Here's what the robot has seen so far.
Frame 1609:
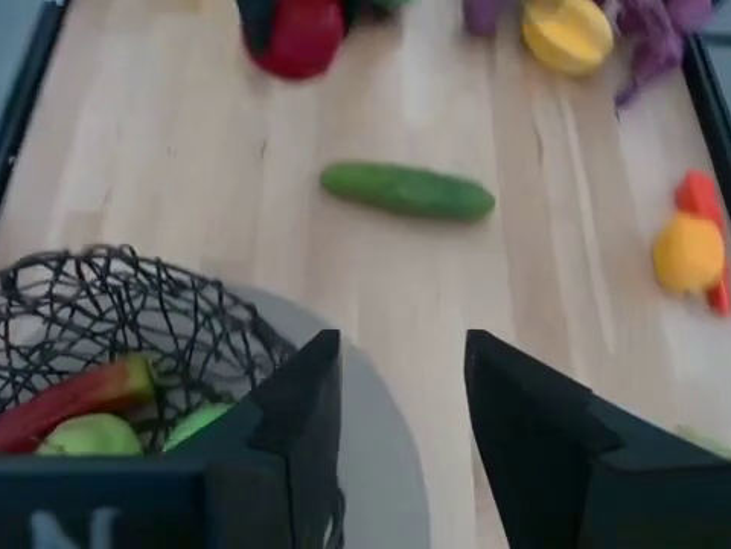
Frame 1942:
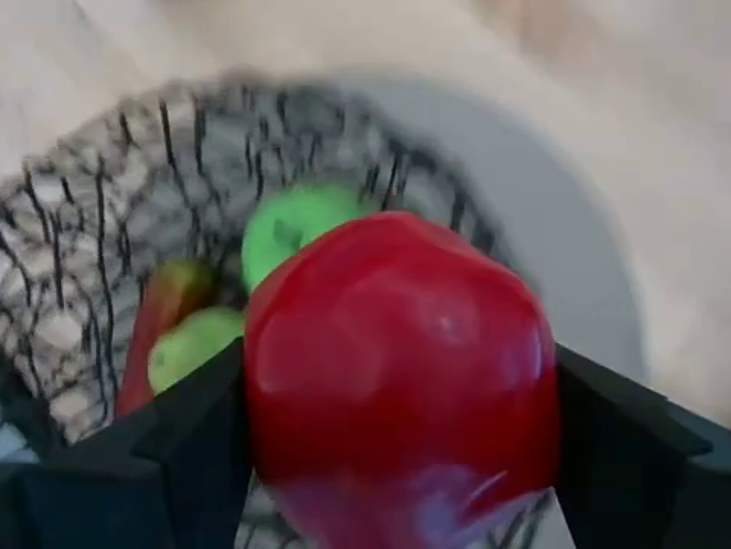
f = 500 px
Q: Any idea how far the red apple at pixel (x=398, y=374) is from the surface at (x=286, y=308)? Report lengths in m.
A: Around 0.022 m.
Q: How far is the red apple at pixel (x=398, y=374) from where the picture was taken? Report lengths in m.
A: It's roughly 0.078 m from the lens.
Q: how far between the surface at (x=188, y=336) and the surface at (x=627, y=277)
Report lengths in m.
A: About 0.261 m, straight-line.
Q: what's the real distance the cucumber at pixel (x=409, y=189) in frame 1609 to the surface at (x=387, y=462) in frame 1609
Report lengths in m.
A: Approximately 0.235 m.
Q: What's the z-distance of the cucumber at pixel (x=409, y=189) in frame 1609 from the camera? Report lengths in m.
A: The camera is 0.452 m from the cucumber at pixel (x=409, y=189) in frame 1609.
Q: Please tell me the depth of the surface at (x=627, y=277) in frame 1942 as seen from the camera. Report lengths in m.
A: Approximately 0.306 m.
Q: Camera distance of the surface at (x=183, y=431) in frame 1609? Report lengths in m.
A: Looks like 0.312 m.
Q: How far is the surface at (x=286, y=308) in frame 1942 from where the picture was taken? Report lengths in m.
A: Close to 0.085 m.
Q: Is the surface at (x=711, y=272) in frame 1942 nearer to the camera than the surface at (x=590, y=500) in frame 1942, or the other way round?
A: The surface at (x=590, y=500) in frame 1942 is closer.
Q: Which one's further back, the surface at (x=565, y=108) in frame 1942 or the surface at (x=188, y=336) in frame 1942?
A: The surface at (x=565, y=108) in frame 1942, by depth.
